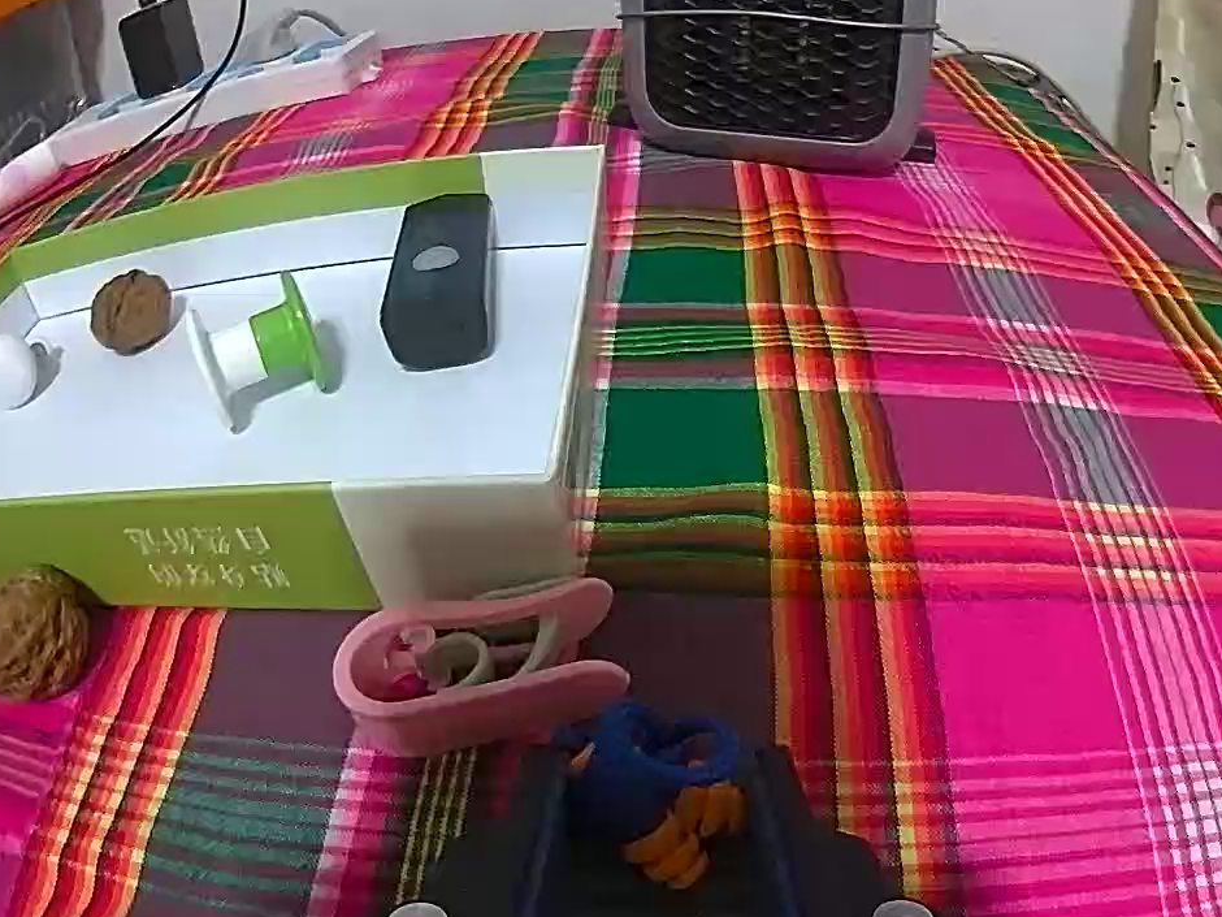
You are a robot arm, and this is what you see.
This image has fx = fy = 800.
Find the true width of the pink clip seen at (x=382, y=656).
around 24mm
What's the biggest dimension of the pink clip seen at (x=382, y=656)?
around 41mm
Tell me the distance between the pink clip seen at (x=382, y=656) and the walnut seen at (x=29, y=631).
around 79mm
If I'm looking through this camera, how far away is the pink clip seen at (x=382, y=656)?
around 130mm
